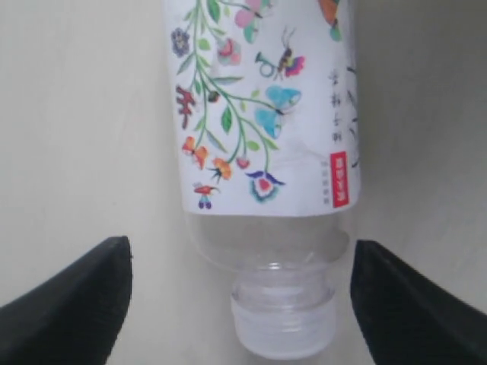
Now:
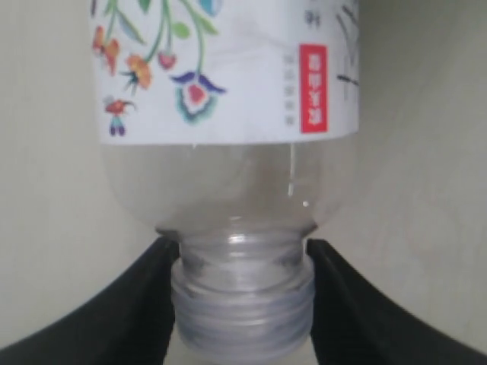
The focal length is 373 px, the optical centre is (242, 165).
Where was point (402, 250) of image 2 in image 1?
out of view
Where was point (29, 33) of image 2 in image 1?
[127, 153]
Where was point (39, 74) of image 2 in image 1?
[129, 186]
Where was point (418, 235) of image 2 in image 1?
out of view
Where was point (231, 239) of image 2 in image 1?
moved
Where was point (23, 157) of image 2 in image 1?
hidden
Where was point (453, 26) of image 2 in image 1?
out of view
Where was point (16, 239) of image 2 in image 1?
hidden
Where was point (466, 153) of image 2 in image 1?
out of view
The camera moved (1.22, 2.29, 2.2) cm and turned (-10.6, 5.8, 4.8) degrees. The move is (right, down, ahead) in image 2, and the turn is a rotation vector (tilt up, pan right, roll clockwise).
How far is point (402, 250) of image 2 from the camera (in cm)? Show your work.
Same point in image 1: out of view, so can't triangulate
Estimated depth ≈ 15.8 cm
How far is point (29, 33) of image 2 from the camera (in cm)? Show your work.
Same point in image 1: (127, 153)
Lens distortion: small
Corrected for the turn = (127, 153) rotated by (10.6, -5.8, -4.8) degrees = (77, 93)
Shift in y = 93 - 33 = 60 px
Pixels from centre = 93 - 165 = -72 px
Depth = (focal length · move down - pixels from centre · move ahead) / shift = (373 · 2.29 - (-72) · 2.2) / 60 = (854.17 - (-158.4)) / 60 = 1012.57 / 60 = 16.9 cm
